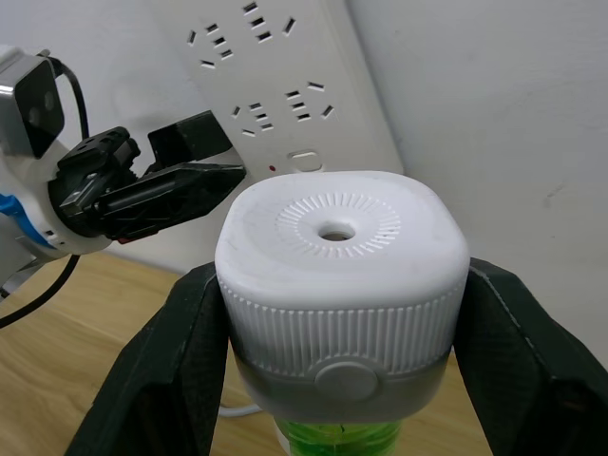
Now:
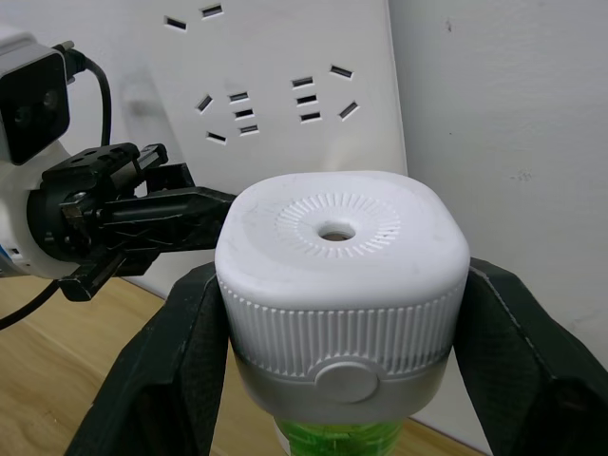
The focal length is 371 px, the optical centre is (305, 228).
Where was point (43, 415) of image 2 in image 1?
[88, 388]
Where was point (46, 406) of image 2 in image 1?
[89, 380]
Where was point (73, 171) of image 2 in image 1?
moved
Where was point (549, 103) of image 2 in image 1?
out of view
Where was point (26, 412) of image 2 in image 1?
[73, 388]
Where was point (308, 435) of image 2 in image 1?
on the gripper
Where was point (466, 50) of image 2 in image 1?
out of view
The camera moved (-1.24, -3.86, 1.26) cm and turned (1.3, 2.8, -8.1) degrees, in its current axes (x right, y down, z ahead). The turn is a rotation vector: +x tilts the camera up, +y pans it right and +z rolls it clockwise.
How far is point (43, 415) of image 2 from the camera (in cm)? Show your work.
Same point in image 1: (88, 388)
Lens distortion: small
Corrected for the turn = (88, 388) rotated by (-1.3, -2.8, 8.1) degrees = (39, 368)
Parallax in y = 368 − 415 = -47 px
Pixels from centre = 368 − 228 = 140 px
Depth = (focal length × move down − pixels from centre × move ahead) / parallax = (371 × (-3.86) − 140 × 1.26) / (-47) = (-1432.06 − 176.4) / (-47) = -1608.46 / (-47) = 34.2 cm
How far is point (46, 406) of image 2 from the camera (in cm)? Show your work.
Same point in image 1: (89, 380)
Lens distortion: small
Corrected for the turn = (89, 380) rotated by (-1.3, -2.8, 8.1) degrees = (41, 360)
Parallax in y = 360 − 406 = -46 px
Pixels from centre = 360 − 228 = 132 px
Depth = (focal length × move down − pixels from centre × move ahead) / parallax = (371 × (-3.86) − 132 × 1.26) / (-46) = (-1432.06 − 166.32) / (-46) = -1598.38 / (-46) = 34.7 cm
